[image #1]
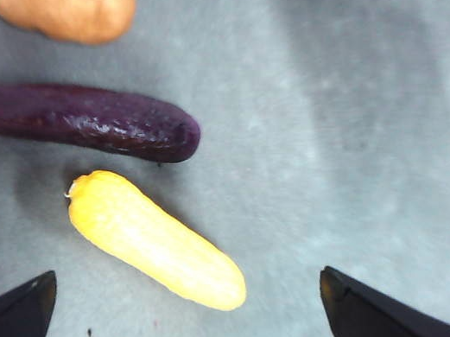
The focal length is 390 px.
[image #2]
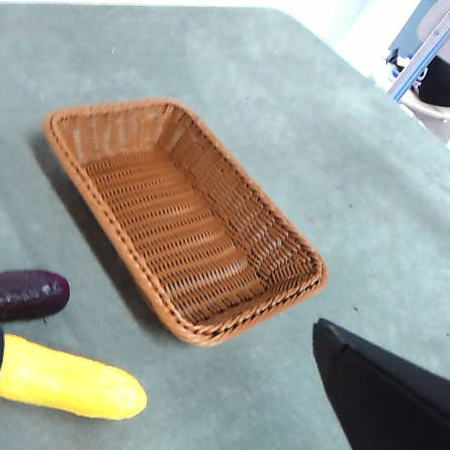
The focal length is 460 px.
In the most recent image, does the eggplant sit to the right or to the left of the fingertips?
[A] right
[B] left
[B] left
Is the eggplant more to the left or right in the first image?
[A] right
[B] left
[B] left
